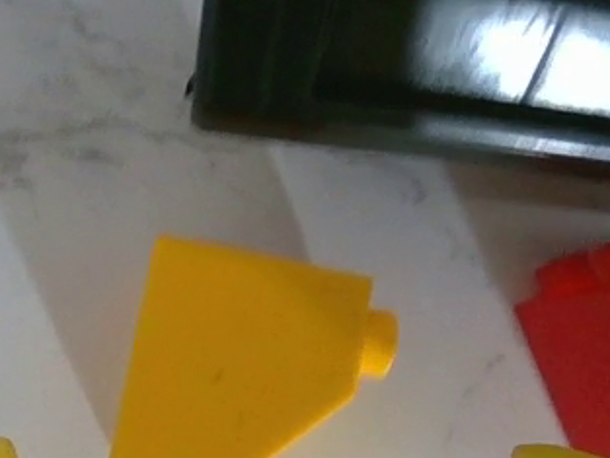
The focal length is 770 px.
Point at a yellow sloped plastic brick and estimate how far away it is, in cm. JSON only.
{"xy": [230, 386], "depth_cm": 9.4}
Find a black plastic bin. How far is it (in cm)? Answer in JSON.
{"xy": [513, 53], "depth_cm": 10.0}
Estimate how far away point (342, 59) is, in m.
0.099
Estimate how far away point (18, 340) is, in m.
0.122
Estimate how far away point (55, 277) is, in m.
0.124
